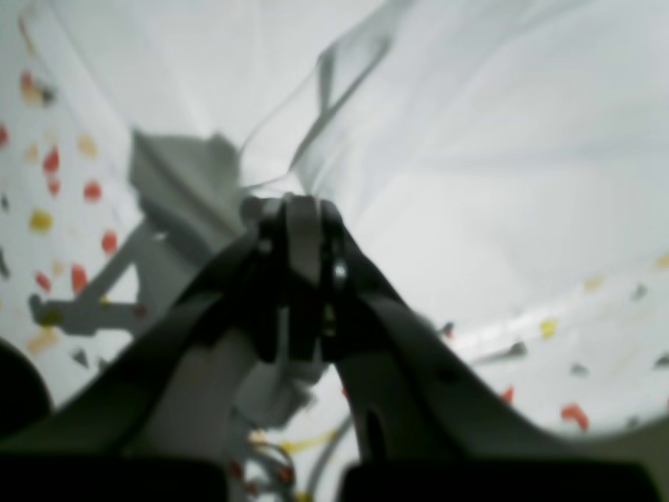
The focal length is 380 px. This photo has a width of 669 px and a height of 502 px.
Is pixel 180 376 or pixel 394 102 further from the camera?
pixel 394 102

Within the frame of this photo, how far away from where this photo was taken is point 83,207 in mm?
174

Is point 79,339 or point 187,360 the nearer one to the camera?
point 187,360

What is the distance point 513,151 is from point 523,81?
0.028m

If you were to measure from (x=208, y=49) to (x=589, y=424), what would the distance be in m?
0.240

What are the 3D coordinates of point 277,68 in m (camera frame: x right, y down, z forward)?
(-0.025, -0.080, 0.166)

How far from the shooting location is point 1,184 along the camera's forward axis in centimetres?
17.3

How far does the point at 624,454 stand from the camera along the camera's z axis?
18.2 centimetres

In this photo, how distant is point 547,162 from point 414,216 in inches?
2.29

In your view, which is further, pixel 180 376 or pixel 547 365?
pixel 547 365

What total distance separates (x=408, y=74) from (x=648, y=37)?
9.3cm

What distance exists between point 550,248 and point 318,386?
12.0cm

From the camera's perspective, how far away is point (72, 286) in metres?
0.178

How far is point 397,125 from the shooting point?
167mm

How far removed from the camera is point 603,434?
0.181 m

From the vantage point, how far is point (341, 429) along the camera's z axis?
0.183 meters

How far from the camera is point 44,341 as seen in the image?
18.2cm

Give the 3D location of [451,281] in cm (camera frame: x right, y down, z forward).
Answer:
(5.1, 1.4, 17.4)

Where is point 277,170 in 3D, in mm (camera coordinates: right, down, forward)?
(-26, -36, 170)

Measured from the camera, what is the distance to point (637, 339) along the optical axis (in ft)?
0.578

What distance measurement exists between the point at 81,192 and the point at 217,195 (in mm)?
69
